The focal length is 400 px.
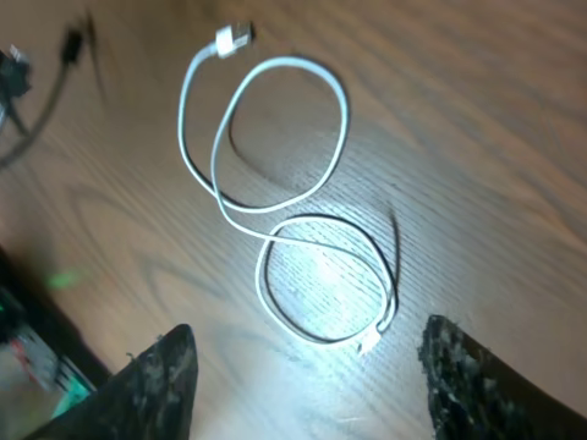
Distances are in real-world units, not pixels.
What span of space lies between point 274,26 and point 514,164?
6.55 inches

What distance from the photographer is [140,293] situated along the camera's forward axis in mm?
383

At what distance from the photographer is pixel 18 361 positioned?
470mm

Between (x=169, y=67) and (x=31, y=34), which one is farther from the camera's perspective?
(x=31, y=34)

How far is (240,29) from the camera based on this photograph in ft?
0.87

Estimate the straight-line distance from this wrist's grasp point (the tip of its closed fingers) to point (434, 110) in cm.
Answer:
17.4

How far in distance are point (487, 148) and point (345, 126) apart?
0.08 m

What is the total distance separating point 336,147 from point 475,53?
0.301ft

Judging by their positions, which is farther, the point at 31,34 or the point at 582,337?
the point at 31,34

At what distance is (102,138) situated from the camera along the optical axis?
14.08 inches

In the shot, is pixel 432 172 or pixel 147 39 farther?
pixel 147 39

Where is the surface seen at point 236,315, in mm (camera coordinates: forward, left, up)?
(328, 47, -79)

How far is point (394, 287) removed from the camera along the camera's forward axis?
0.837 feet

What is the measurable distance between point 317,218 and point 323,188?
2.1cm

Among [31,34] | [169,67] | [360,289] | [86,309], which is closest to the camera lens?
[360,289]

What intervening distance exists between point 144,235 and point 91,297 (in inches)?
4.96

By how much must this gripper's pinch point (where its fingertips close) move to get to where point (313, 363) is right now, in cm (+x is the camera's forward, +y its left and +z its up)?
(20.6, -1.4, -7.5)

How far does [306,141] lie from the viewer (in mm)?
261

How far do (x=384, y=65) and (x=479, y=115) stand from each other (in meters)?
0.06

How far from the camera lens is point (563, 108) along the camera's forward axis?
0.19m

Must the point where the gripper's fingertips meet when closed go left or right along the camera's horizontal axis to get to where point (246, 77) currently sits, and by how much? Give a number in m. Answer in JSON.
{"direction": "left", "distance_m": 0.033}

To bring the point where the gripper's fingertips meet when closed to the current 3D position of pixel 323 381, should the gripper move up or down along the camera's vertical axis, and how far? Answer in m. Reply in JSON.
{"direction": "down", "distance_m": 0.089}

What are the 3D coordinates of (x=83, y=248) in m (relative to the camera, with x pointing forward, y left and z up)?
(0.411, 0.216, -0.030)

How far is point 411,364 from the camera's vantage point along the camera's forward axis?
26.2 cm

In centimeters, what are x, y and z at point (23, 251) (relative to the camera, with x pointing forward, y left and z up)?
(47.3, 32.0, -3.7)

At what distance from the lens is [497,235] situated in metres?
0.22

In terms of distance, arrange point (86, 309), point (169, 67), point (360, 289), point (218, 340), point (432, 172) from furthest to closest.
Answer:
point (86, 309), point (218, 340), point (169, 67), point (360, 289), point (432, 172)
